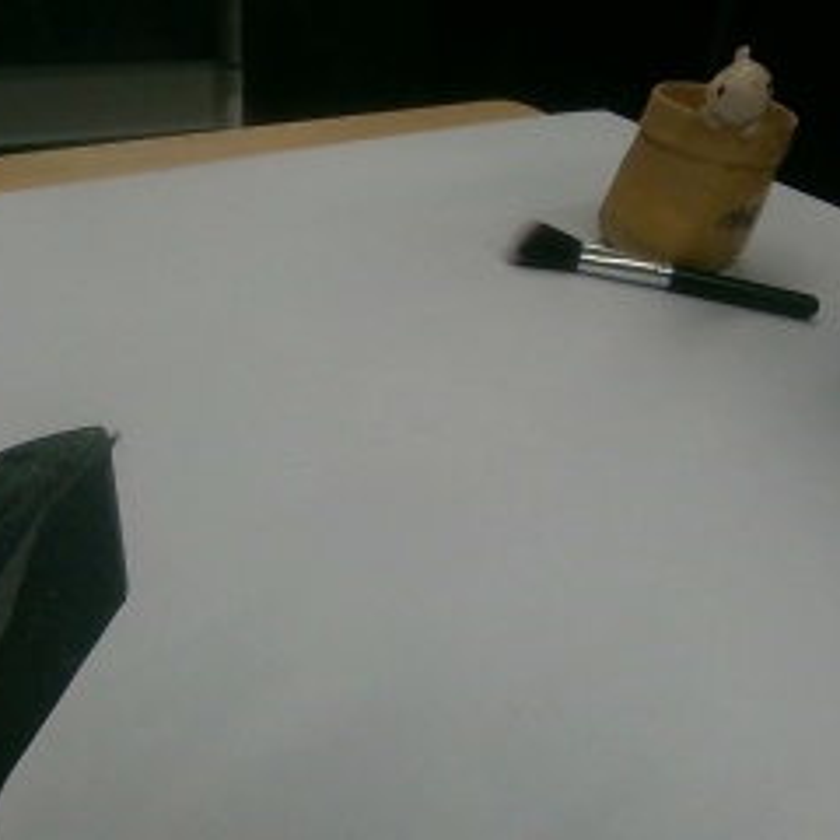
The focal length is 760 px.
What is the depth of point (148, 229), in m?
0.357
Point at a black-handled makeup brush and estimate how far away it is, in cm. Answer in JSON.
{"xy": [551, 250], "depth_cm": 37.1}
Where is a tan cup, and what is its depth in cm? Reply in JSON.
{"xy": [694, 176], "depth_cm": 36.0}
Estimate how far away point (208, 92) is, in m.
1.743
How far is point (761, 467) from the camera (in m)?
0.277
